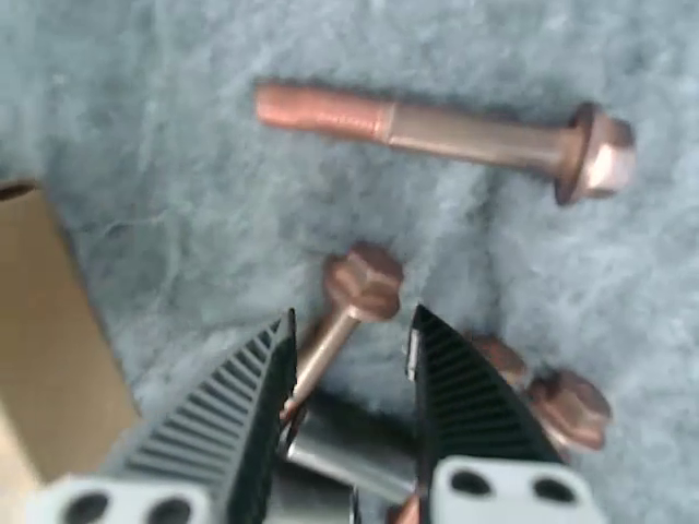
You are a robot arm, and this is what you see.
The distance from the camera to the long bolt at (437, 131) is 108 mm.
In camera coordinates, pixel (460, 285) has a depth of 127 mm.
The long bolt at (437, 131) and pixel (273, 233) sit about 48 mm from each other.
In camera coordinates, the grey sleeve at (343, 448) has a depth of 136 mm.
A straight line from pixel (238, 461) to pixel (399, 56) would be 89 mm long.
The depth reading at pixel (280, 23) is 110 mm.
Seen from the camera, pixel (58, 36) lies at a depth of 117 mm.
